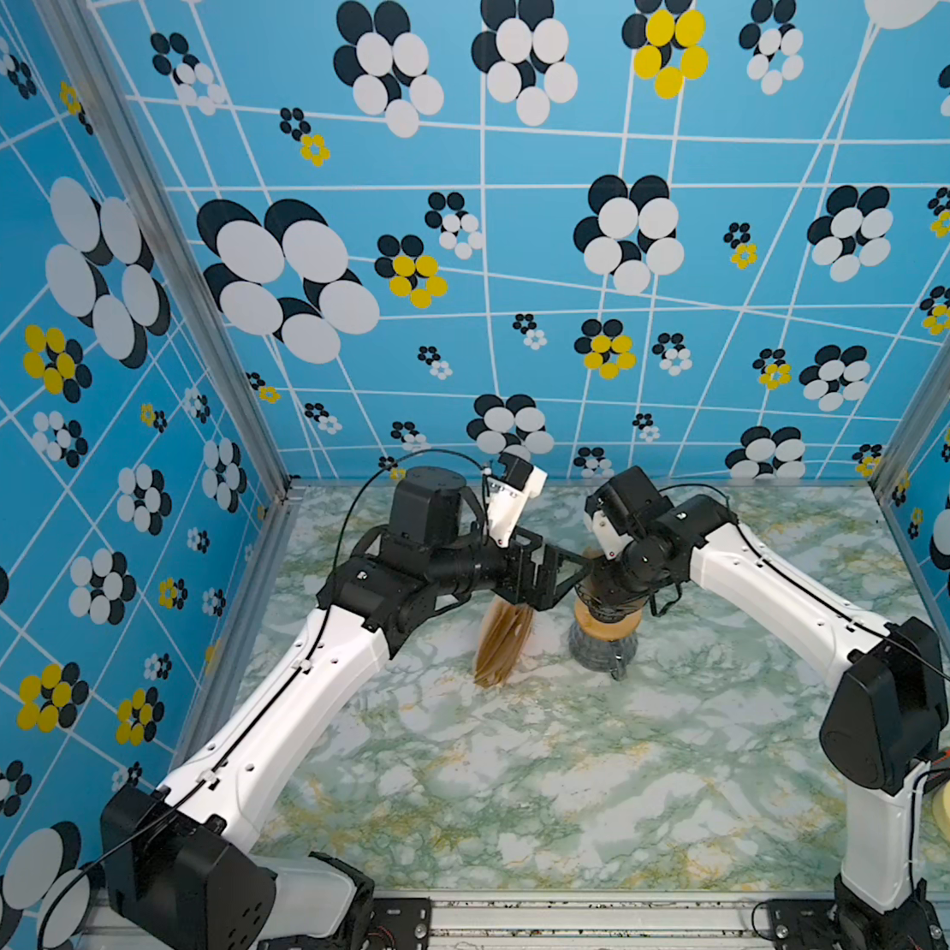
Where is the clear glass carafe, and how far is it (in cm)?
(614, 656), 90.1 cm
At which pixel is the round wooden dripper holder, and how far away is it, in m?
(608, 632), 0.904 m
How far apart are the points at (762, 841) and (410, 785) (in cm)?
47.6
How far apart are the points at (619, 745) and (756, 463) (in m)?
0.643
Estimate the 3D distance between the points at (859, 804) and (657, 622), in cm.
47.2
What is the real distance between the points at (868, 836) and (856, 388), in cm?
77.7
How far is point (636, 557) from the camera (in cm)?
72.5
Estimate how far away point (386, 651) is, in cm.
53.2
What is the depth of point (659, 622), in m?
1.031
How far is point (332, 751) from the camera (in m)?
0.903
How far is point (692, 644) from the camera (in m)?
1.004
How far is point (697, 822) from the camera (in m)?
0.836
